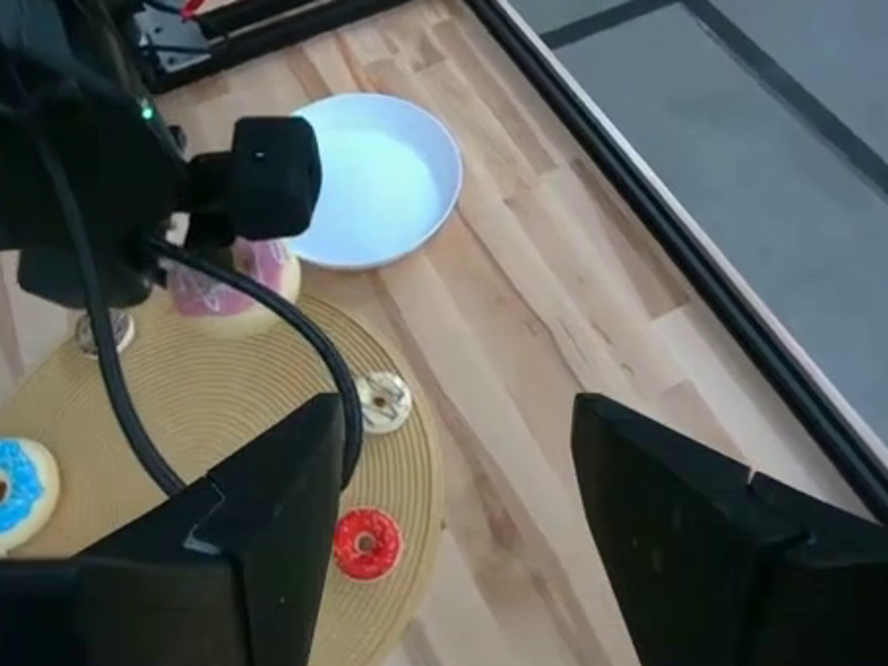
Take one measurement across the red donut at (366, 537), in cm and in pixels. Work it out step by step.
Physical span: about 4.6 cm
Edge pixels: (368, 509), (368, 580)
Apparent span = 580 - 509 = 71 px
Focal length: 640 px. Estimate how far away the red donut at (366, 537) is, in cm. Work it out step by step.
Depth = focal length * physical span / apparent span = 640 * 4.6 / 71 = 41.5 cm
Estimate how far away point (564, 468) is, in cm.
47.5
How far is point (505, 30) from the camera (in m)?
0.671
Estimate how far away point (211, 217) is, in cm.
33.8
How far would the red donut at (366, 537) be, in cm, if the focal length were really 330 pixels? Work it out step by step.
Depth = focal length * physical span / apparent span = 330 * 4.6 / 71 = 21.4 cm
